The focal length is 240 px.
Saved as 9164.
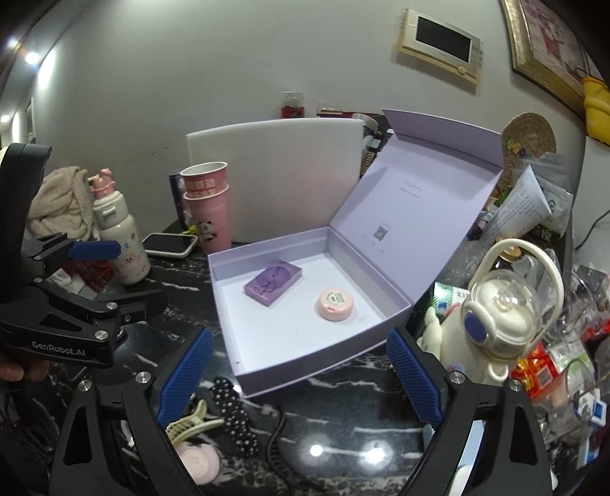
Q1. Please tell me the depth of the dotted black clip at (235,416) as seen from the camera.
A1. 19.2 cm or so.

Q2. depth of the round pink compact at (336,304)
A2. About 31.7 cm from the camera.

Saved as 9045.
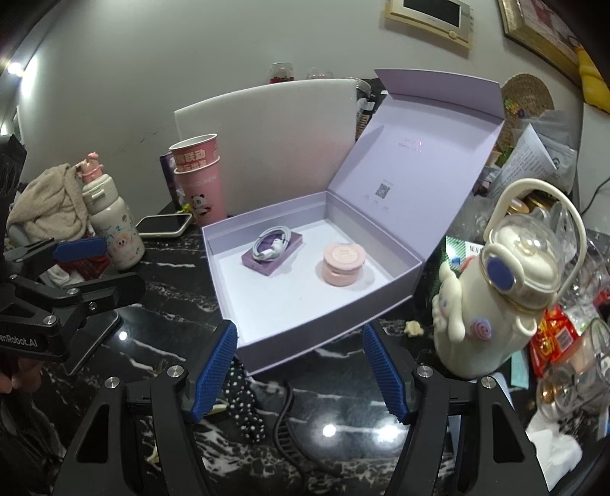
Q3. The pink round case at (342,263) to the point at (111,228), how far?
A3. Estimated: 38.4 cm.

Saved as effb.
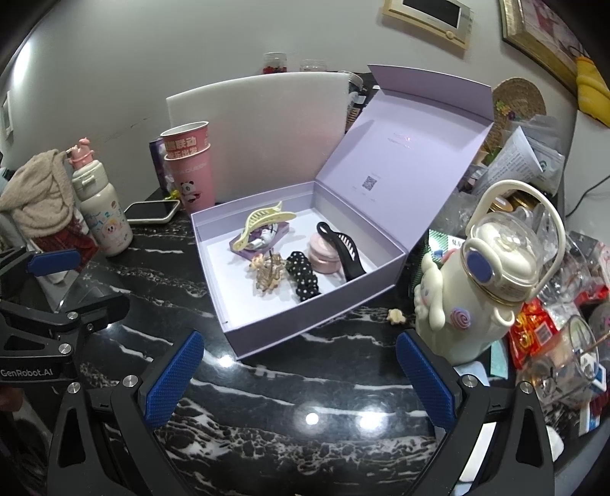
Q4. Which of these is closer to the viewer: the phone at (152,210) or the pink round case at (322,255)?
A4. The nearer one is the pink round case.

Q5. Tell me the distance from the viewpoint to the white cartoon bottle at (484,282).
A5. Depth: 13.2 cm.

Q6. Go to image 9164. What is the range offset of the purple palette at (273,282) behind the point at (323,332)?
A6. Around 5.7 cm, I think.

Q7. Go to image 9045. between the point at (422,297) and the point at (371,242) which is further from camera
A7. The point at (371,242).

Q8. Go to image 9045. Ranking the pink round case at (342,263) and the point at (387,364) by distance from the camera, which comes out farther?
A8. the pink round case at (342,263)

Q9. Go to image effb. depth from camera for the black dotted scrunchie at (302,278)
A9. 27.9 cm from the camera.

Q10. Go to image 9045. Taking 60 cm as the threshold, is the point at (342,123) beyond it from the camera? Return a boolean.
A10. False

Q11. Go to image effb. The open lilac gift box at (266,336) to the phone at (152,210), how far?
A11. They're about 39.3 cm apart.

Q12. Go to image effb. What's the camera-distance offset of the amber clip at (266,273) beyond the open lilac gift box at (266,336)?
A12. The amber clip at (266,273) sits 5.9 cm further back.

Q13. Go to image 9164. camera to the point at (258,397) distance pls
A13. Somewhere near 23.3 cm.

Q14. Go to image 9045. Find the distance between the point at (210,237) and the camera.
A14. Roughly 35.0 cm.

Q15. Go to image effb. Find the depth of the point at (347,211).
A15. It's roughly 34.5 cm from the lens.

